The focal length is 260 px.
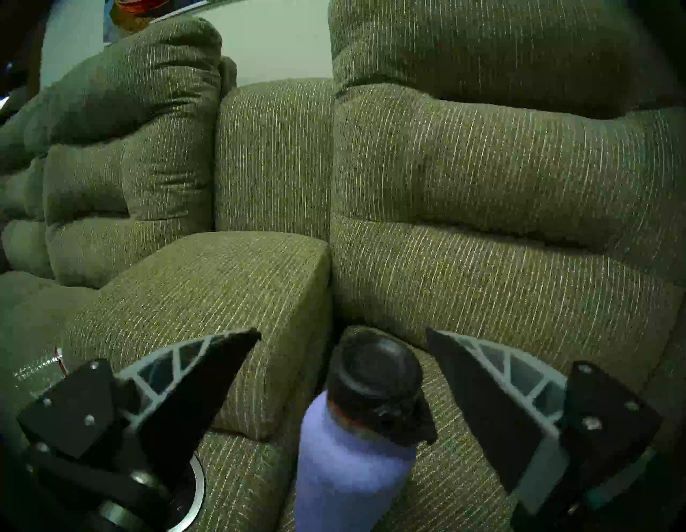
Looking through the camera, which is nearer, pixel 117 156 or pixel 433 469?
pixel 433 469

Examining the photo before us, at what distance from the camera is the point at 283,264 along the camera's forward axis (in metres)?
0.385

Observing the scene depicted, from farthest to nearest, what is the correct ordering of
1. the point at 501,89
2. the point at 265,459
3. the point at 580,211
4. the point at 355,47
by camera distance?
the point at 355,47, the point at 501,89, the point at 580,211, the point at 265,459

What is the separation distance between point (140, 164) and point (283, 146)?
0.314m

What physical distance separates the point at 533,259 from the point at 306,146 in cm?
47.2

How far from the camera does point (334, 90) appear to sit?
0.477m

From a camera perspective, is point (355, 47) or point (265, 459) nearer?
point (265, 459)

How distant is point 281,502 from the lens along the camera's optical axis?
0.228 metres

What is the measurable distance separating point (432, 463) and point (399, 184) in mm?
379

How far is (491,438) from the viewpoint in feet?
0.222

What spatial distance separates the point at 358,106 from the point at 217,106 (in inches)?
14.60

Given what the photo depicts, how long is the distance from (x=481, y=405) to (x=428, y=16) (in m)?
0.482

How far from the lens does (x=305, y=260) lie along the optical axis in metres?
0.412

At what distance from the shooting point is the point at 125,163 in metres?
0.506

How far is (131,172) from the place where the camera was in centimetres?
50.4

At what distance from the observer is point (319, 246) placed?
47.9cm

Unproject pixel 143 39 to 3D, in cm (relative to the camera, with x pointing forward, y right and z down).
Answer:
(42.8, -42.7, -48.2)

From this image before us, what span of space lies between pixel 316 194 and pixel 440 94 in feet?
1.005

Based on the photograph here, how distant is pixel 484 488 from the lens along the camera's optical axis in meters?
0.223

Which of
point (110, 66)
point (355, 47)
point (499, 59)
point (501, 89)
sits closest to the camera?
point (499, 59)

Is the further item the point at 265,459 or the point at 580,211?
the point at 580,211

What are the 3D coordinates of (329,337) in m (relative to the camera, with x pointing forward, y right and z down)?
(0.493, -0.018, 0.146)

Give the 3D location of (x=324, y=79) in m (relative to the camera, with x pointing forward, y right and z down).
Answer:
(0.571, -0.033, -0.422)
